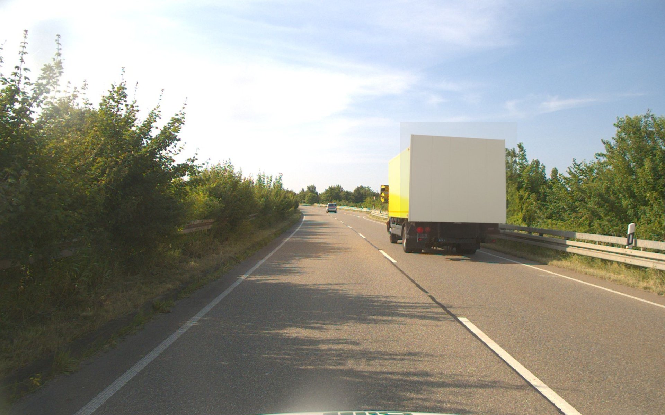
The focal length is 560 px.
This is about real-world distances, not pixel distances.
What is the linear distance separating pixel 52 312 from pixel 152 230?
2.71m

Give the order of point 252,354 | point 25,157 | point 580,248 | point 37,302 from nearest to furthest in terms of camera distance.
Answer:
point 25,157 < point 252,354 < point 37,302 < point 580,248

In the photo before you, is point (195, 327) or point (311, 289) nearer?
point (195, 327)

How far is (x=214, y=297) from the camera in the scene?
9.33 meters

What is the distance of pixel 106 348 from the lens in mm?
5927

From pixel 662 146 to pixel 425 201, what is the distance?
9.69 metres

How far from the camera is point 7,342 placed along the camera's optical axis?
210 inches

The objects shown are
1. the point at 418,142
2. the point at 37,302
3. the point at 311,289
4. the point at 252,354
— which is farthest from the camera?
the point at 418,142

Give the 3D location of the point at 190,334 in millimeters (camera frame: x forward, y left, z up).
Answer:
(6673, 1761, -1480)

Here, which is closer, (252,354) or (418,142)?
(252,354)

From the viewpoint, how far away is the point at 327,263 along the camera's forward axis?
49.6 ft

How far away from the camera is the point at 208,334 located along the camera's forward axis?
6670mm

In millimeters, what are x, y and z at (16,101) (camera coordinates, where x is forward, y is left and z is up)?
(5126, 2947, 898)

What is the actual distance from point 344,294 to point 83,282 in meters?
4.18

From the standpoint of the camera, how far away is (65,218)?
18.4 feet

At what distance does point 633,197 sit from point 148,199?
55.3ft

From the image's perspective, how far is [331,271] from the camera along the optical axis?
13276mm

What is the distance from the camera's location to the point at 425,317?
7.80m

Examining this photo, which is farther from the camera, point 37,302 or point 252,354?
point 37,302

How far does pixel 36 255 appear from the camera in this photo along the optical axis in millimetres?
5905

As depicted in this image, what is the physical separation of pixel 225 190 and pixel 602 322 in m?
13.2

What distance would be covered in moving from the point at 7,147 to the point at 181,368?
277cm

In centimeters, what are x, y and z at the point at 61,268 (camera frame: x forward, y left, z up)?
(685, 338, -75)
